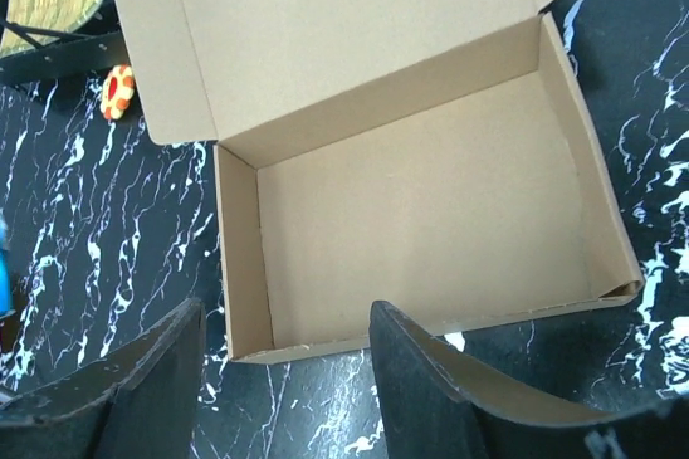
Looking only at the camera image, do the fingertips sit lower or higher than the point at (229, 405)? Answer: The fingertips are higher in the camera image.
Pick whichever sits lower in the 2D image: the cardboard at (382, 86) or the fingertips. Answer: In the 2D image, the fingertips appear lower than the cardboard at (382, 86).
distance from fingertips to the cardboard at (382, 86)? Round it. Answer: Something like 10 in.
